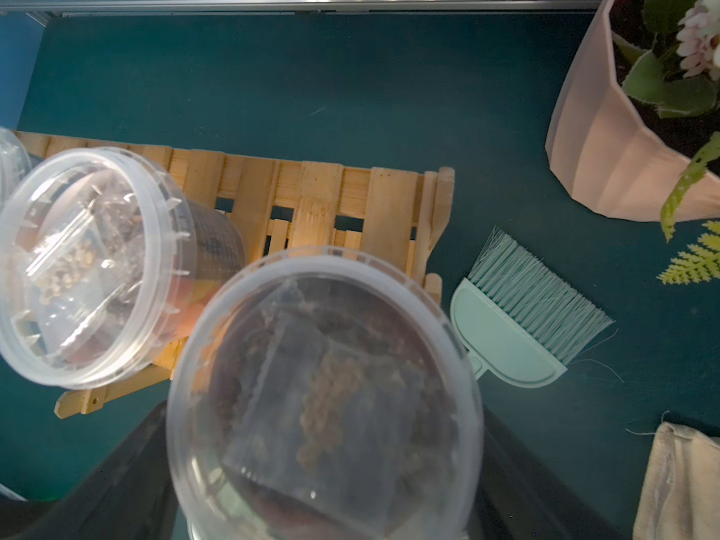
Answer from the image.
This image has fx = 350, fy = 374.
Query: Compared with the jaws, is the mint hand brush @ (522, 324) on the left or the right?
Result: Looks like right.
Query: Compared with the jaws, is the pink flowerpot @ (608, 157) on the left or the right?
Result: Looks like right.
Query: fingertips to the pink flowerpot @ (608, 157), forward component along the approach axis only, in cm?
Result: Something like 19.6 centimetres.
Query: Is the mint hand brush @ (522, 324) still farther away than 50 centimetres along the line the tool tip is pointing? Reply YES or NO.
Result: NO
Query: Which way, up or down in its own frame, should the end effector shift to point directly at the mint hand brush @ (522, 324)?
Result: Shift down.
